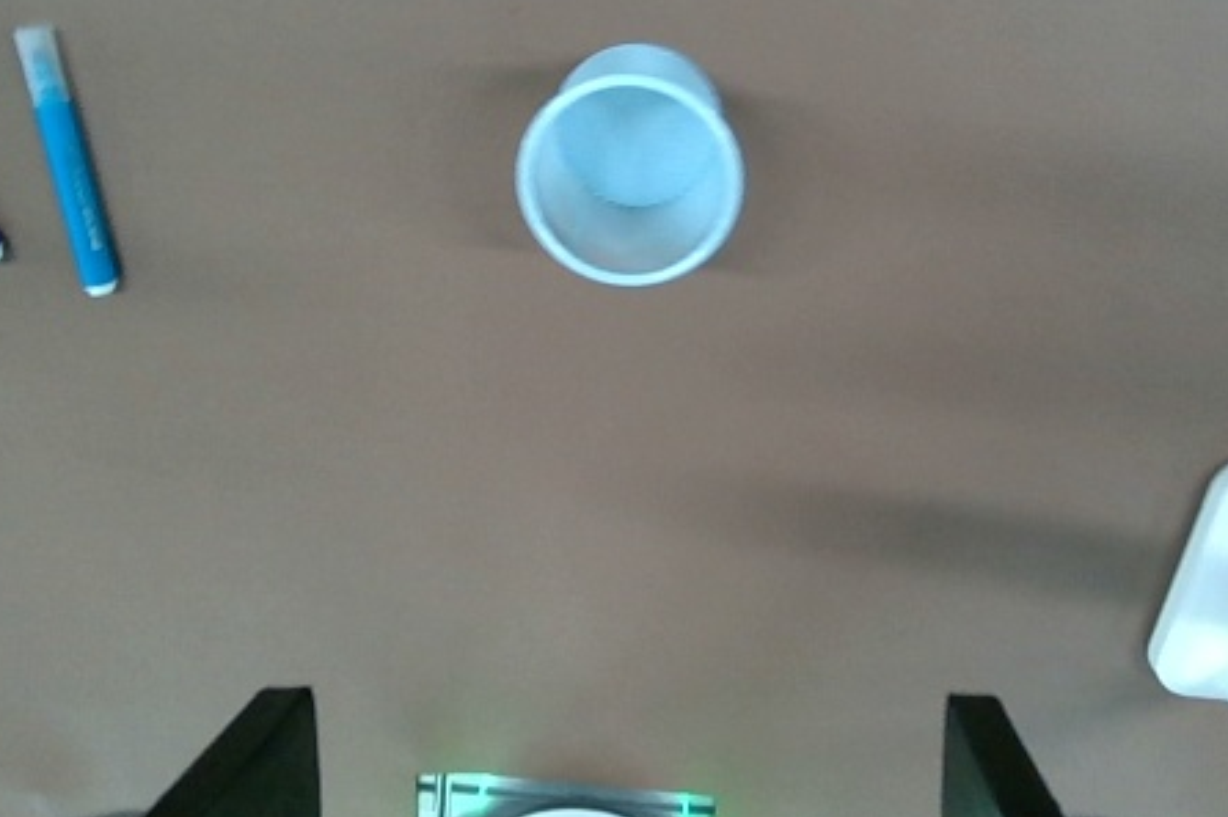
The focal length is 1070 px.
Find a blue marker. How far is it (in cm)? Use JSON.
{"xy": [37, 45], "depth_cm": 49.6}
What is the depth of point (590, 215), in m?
0.505
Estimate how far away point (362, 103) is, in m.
0.515
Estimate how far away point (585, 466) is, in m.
0.601
